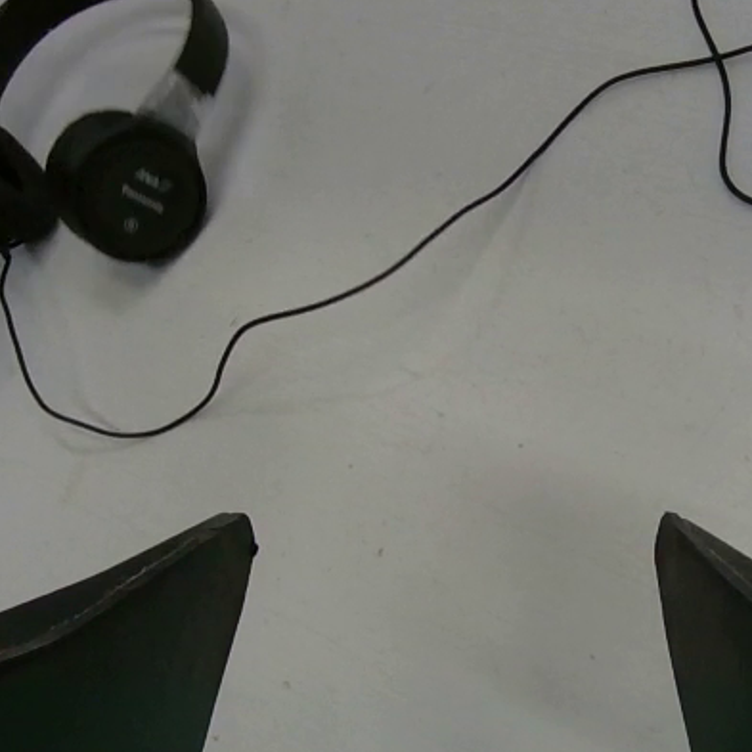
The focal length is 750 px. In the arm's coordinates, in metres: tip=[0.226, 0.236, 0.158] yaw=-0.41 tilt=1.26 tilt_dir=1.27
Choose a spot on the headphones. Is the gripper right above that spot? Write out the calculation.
Headphones: at (123, 178)
Spot straight below the gripper: (586, 625)
Error right in the picture: about -0.206 m
Error up in the picture: about 0.208 m
Picture right, in the arm's axes = (cos(yaw), sin(yaw)) = (cos(-0.41), sin(-0.41)) = (0.917, -0.399)
Picture up, in the arm's axes = (-sin(yaw), cos(yaw)) = (0.399, 0.917)
Move = error right * picture right + error up * picture up = -0.206 * (0.917, -0.399) + 0.208 * (0.399, 0.917) = (-0.106, 0.273) m
Goal = tip + move = (0.226, 0.236) + (-0.106, 0.273) = (0.120, 0.509) m
Distance to move = sqrt((-0.106)^2 + 0.273^2) = 0.293 m
Lined up (within 0.02 m)? 0.293 >= 0.02, so no
